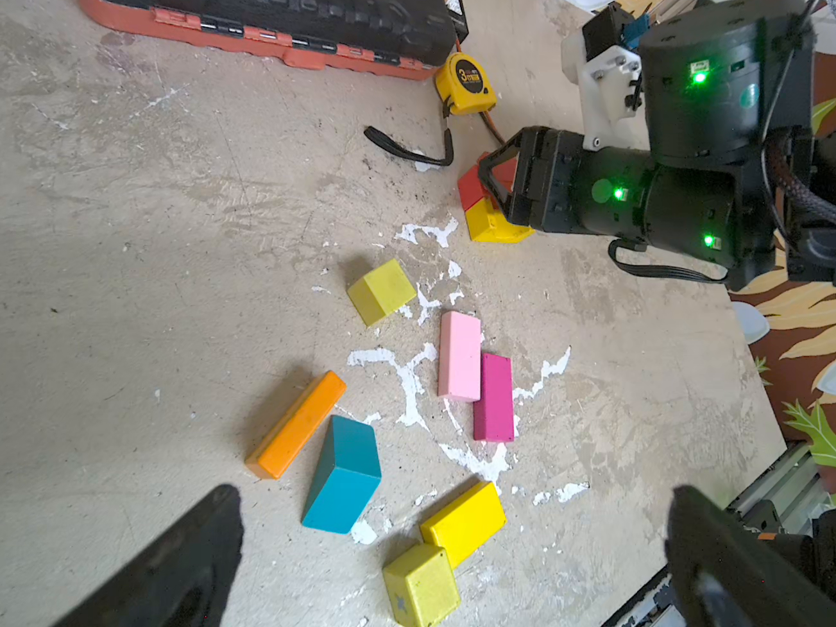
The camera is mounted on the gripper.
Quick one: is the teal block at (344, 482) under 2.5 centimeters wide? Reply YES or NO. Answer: NO
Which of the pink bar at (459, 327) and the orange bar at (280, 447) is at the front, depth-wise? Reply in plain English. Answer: The closer one is the orange bar.
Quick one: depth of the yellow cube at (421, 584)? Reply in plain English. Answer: The camera is 24.2 centimeters from the yellow cube at (421, 584).
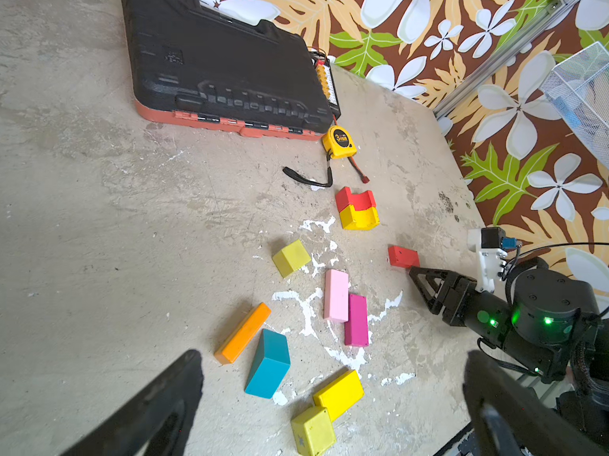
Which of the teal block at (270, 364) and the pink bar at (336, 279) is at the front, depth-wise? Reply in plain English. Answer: The closer one is the teal block.
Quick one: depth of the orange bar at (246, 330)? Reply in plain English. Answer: The camera is 25.7 centimeters from the orange bar at (246, 330).
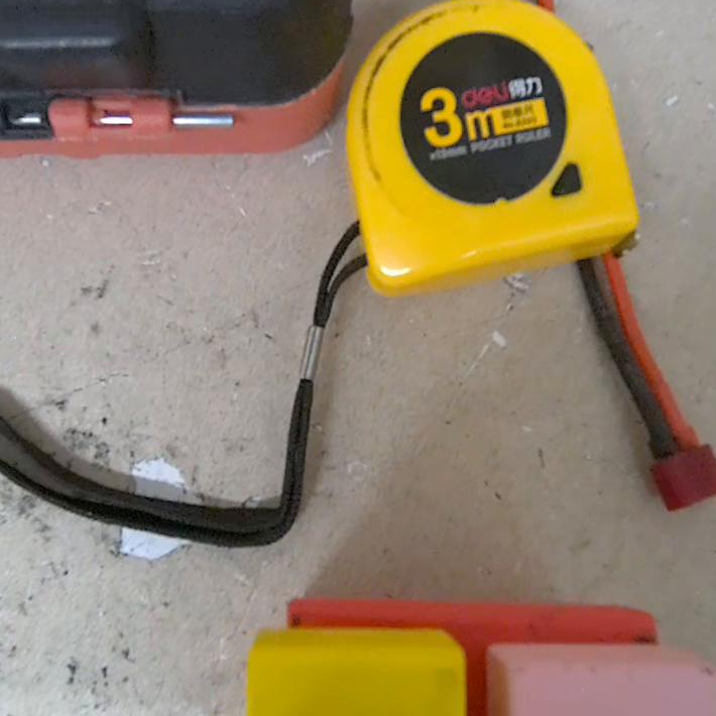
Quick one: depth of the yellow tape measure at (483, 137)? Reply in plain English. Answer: The camera is 14.2 centimeters from the yellow tape measure at (483, 137).
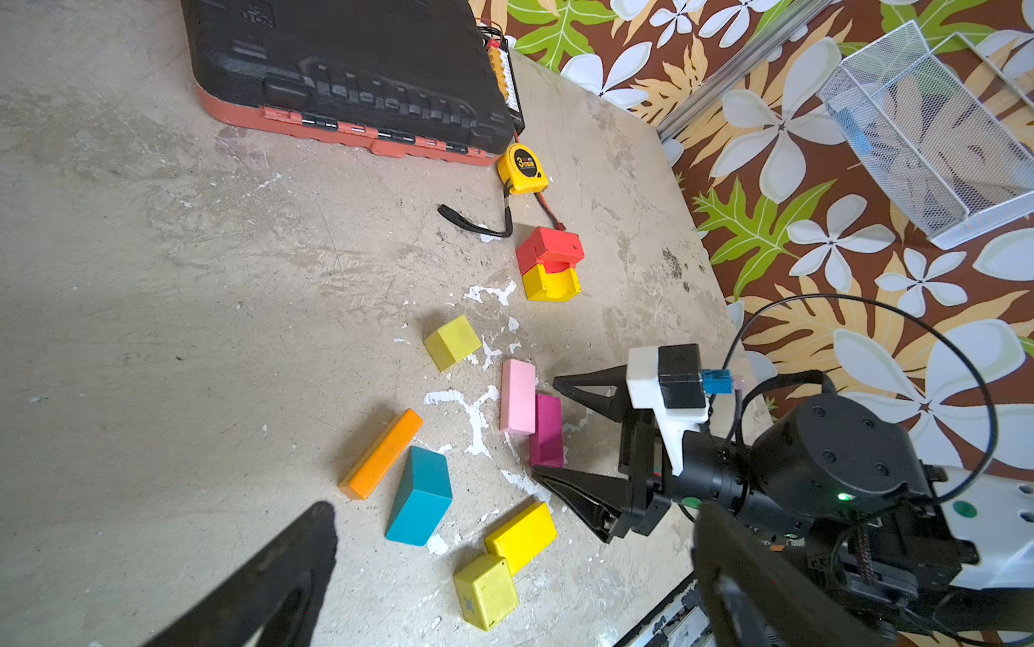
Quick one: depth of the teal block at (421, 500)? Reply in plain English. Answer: The camera is 24.1 centimeters from the teal block at (421, 500).
